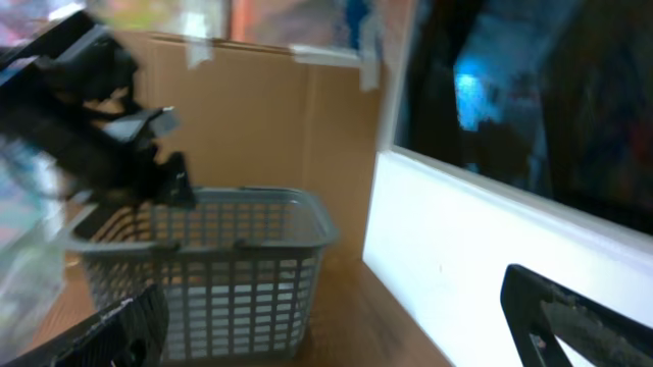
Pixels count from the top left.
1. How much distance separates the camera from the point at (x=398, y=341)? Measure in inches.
Roughly 29.4 inches from the viewpoint.
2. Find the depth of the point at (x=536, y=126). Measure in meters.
Estimated at 0.635 meters.
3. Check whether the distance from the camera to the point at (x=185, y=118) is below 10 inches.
no
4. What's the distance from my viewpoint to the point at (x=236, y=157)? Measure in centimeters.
Roughly 92.1 centimeters.
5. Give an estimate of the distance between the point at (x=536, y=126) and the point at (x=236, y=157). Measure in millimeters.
I get 715 millimeters.
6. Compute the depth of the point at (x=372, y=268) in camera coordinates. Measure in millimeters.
About 1041 millimeters from the camera.
